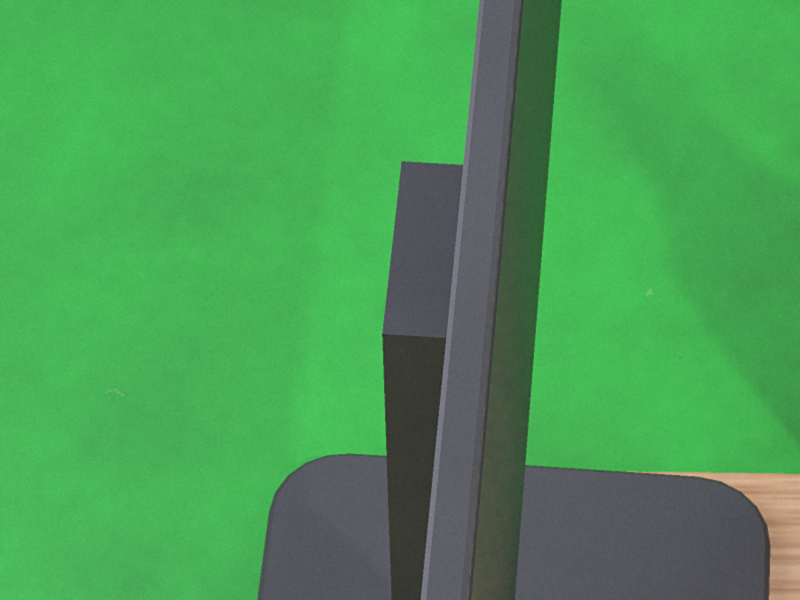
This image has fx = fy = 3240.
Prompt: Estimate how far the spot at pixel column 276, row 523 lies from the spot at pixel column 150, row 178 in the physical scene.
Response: About 16.5 centimeters

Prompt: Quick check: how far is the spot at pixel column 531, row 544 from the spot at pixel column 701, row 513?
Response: About 5.9 centimeters

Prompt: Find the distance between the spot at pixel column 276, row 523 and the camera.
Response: About 109.6 centimeters

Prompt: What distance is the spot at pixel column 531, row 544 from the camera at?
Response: About 109.0 centimeters

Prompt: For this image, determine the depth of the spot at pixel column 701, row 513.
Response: About 109.6 centimeters

